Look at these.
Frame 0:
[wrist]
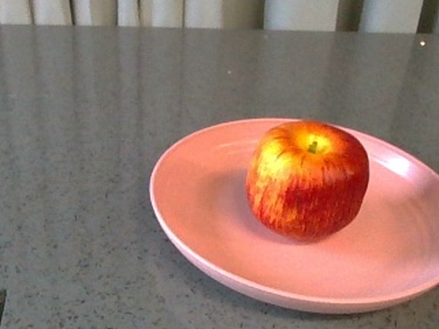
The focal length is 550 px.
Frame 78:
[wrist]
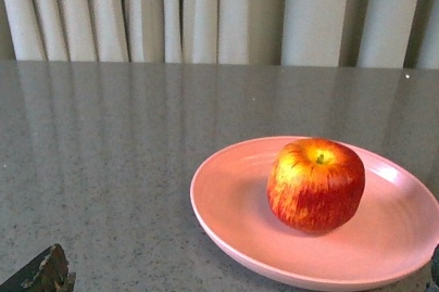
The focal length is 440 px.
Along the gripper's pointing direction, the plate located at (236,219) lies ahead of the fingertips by 21 centimeters.
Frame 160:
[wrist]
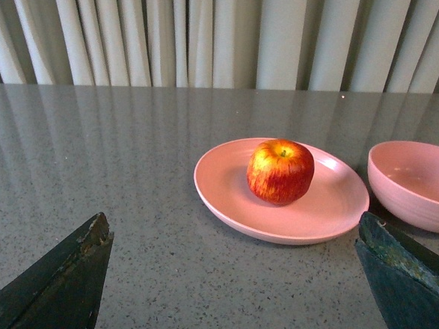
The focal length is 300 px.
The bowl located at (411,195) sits 26 centimeters from the gripper's fingertips.
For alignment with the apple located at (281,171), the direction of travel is right.
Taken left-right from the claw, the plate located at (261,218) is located 6 centimeters right.
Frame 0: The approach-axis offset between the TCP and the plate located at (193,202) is 22 centimeters.
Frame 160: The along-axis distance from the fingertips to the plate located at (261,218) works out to 16 centimeters.
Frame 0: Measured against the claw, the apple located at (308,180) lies right.
